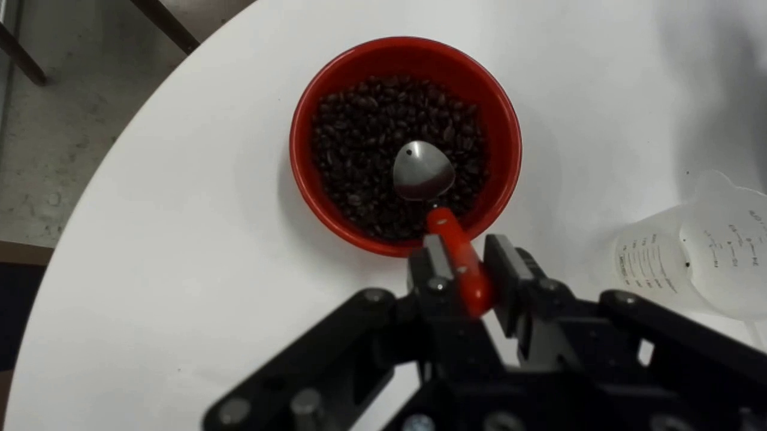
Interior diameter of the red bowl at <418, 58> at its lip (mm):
150
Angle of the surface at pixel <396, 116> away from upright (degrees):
79
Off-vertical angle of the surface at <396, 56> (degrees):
22
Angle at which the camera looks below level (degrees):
78
